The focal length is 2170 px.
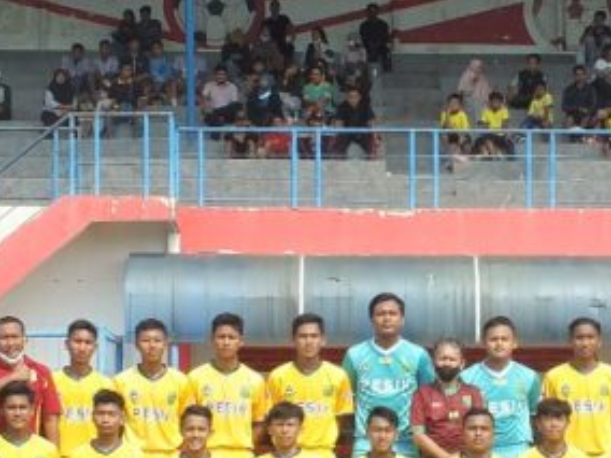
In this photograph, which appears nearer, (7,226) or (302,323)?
(302,323)

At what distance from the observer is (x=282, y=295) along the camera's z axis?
21476 mm

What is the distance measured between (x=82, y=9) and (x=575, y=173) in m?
10.1

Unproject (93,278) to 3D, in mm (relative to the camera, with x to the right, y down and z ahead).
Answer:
(-2285, 535, 23669)

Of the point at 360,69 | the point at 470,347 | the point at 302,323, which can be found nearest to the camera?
the point at 302,323

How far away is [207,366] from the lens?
13987 mm

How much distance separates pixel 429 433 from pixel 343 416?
2.61 feet

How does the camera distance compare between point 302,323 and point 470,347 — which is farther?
point 470,347

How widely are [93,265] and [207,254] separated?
6.36 ft

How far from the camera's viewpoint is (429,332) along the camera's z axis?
21.5 meters

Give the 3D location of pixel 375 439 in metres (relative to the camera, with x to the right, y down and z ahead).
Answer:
(0.41, 1.24, 12.77)

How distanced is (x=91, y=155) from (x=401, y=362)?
11.1 meters

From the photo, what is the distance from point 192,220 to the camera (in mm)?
23792

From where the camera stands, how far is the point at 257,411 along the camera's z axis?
13.7 m

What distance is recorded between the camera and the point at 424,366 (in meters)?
13.7

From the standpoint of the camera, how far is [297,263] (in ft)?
71.3

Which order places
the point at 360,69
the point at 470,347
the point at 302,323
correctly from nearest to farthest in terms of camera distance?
the point at 302,323
the point at 470,347
the point at 360,69

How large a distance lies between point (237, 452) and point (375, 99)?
644 inches

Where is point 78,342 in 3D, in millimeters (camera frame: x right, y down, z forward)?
(-1412, 711, 13660)

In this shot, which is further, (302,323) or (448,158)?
(448,158)

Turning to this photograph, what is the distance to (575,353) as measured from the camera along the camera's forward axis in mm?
13687

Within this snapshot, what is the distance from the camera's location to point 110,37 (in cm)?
3153

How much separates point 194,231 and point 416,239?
2.43 meters
